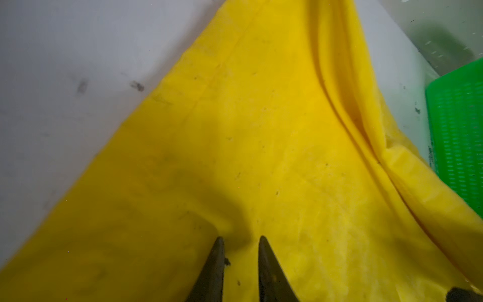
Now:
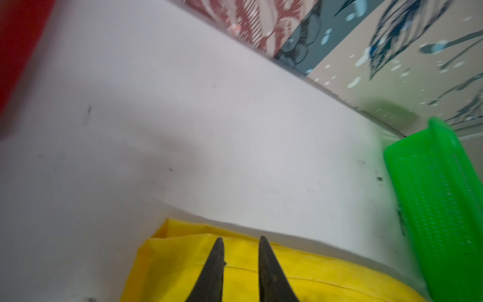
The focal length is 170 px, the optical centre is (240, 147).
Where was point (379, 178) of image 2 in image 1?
[417, 110]
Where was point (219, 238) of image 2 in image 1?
on the gripper
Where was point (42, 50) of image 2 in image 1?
out of view
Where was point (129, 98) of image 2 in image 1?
out of view
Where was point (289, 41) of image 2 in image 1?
out of view
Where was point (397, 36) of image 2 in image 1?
out of view
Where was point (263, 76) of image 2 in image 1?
out of view
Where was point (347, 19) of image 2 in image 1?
out of view
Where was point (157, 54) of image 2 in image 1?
out of view
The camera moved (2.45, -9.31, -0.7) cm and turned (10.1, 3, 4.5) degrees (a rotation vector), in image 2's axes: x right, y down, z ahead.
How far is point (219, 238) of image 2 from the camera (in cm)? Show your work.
Same point in image 1: it moves with the camera, so can't triangulate
Depth by eye ≈ 9.1 cm
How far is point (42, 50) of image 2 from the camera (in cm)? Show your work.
Same point in image 1: out of view, so can't triangulate
Depth by eye ≈ 11.9 cm
